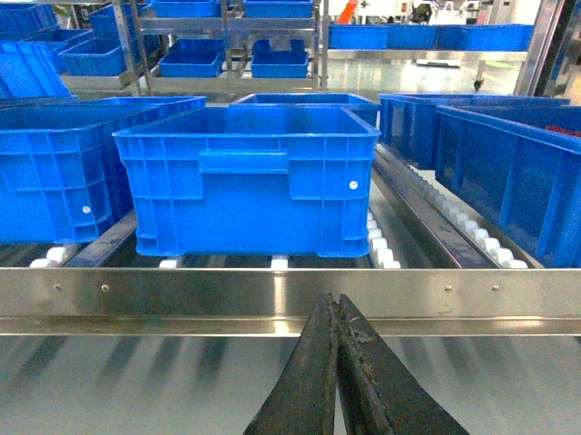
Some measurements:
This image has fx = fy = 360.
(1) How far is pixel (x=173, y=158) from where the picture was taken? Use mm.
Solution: 431 mm
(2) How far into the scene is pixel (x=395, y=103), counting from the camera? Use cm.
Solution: 103.7 cm
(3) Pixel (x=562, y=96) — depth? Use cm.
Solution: 106.7 cm
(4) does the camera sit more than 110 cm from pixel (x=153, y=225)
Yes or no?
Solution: No
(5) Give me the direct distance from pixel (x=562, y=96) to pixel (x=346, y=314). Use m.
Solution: 1.305 m
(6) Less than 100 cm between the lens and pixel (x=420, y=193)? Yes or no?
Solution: Yes
